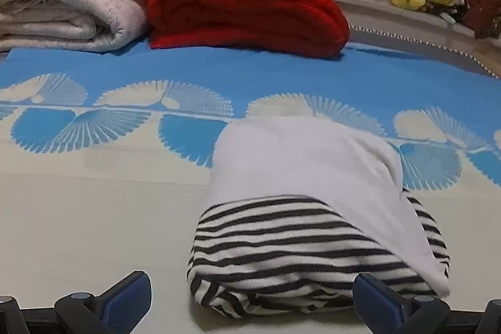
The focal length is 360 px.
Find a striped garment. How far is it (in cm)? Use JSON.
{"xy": [270, 254], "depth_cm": 29.9}
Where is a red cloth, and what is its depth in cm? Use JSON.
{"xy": [201, 2], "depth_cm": 83.2}
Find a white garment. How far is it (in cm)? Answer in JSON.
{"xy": [345, 167], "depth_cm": 39.9}
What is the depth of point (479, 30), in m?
1.282
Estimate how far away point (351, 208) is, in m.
0.350
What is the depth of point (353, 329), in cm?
31.5
